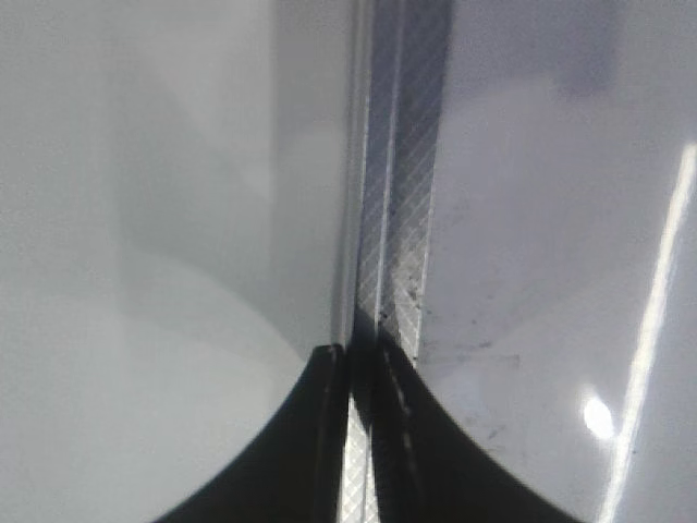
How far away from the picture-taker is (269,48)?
0.365 ft

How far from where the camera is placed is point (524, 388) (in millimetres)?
145

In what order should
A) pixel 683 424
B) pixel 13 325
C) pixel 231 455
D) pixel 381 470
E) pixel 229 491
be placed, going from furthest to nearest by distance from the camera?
1. pixel 683 424
2. pixel 231 455
3. pixel 13 325
4. pixel 381 470
5. pixel 229 491

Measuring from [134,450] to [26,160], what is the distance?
7.3 cm

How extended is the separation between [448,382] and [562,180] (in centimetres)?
5.9

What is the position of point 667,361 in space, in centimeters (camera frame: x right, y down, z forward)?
(8.9, 3.3, 15.1)

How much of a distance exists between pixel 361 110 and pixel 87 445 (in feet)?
0.337

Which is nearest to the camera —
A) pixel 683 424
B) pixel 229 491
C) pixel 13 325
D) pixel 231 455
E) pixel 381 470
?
pixel 229 491

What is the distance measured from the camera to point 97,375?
12.6 cm

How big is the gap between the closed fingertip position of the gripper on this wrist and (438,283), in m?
0.034

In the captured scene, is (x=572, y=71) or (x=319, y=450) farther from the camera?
(x=572, y=71)

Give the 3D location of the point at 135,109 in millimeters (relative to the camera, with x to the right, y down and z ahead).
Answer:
(-43, -27, 110)

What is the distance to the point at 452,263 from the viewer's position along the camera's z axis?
0.131 meters

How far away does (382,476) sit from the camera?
0.317ft

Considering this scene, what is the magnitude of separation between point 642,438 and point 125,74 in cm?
16.7

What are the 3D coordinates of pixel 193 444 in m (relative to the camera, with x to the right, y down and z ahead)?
(-0.039, 0.050, 0.135)

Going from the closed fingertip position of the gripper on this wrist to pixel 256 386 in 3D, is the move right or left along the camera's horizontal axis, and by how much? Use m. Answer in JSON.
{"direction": "left", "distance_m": 0.026}

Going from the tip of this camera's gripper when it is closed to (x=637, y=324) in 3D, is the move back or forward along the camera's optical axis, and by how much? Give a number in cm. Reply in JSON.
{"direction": "forward", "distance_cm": 2.5}

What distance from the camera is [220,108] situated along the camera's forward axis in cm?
11.3

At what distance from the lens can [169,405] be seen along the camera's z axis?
5.16 inches

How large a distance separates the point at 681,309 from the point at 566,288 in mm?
36

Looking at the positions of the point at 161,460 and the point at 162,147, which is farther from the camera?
the point at 161,460

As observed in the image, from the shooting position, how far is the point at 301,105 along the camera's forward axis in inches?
4.57

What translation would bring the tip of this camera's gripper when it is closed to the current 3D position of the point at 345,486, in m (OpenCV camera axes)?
(-0.003, 0.029, 0.024)

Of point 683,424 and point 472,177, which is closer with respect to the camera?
point 472,177

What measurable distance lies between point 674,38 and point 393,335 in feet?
0.309

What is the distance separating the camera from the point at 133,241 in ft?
0.386
